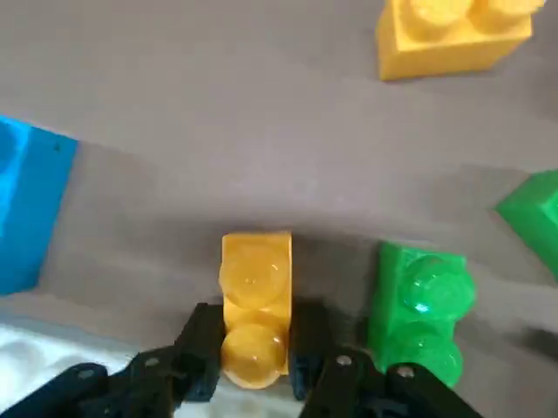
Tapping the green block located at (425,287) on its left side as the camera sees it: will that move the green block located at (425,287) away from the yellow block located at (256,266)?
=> yes
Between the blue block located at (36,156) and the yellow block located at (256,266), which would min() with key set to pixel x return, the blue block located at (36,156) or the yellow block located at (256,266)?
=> the blue block
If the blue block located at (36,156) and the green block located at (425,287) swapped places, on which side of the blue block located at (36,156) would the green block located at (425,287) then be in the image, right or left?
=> left
